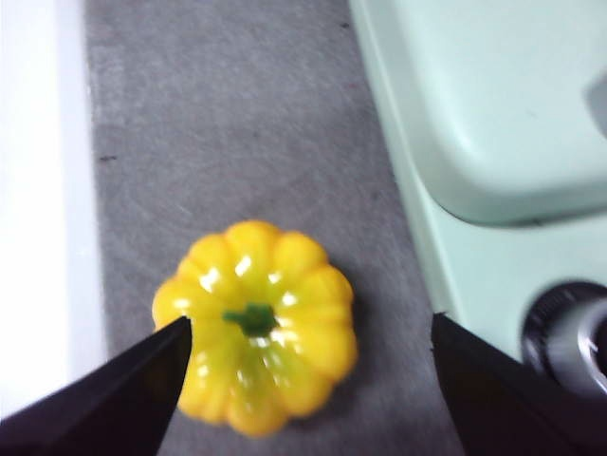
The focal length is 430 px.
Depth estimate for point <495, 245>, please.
16.2 centimeters
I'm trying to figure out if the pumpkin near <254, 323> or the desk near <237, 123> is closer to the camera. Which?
the pumpkin
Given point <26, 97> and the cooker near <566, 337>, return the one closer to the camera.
the cooker near <566, 337>
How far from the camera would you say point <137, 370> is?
9.1 centimeters
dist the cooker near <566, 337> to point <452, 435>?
8.2 centimeters
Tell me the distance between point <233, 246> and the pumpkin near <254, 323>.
3.1 centimeters
